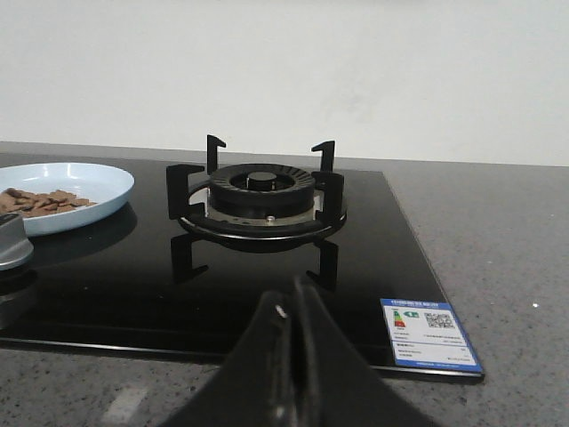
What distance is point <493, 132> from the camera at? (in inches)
27.9in

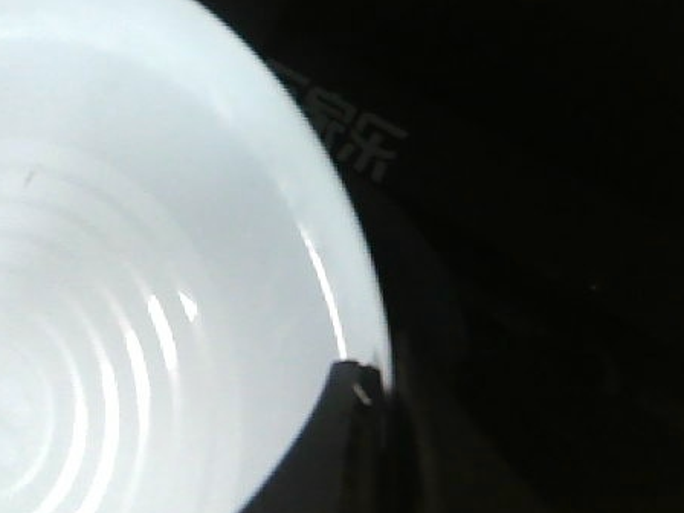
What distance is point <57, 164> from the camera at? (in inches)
5.6in

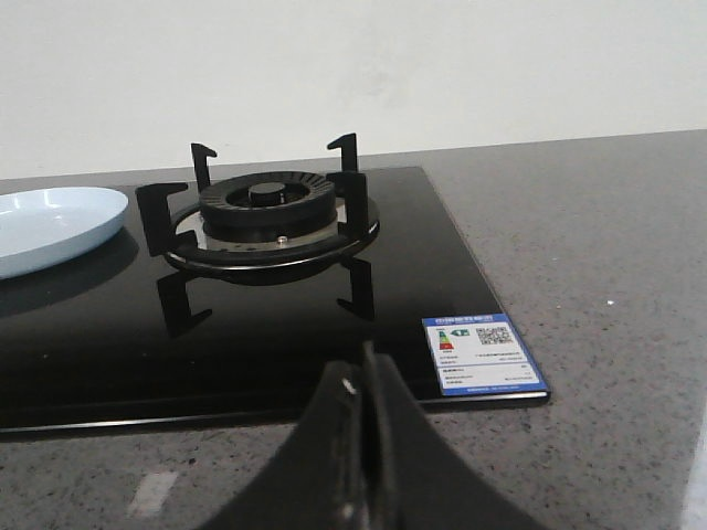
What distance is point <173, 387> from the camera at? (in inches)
10.2in

